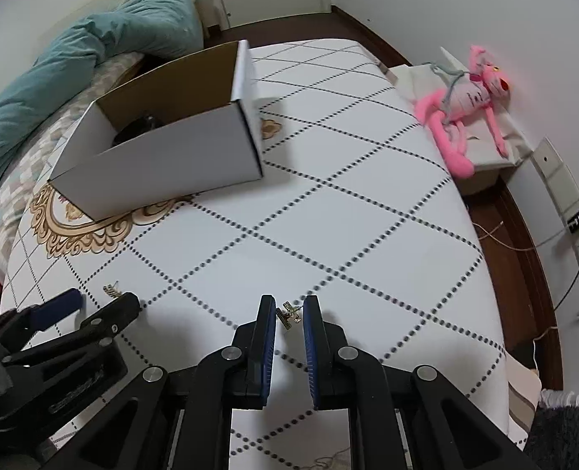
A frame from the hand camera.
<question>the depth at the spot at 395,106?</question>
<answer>21.4 cm</answer>
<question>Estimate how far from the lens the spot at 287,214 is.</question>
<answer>17.5 cm</answer>
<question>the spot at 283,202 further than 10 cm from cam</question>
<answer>yes</answer>
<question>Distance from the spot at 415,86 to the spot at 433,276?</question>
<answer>70.4 cm</answer>
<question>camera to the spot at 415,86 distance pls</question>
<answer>59.6 cm</answer>
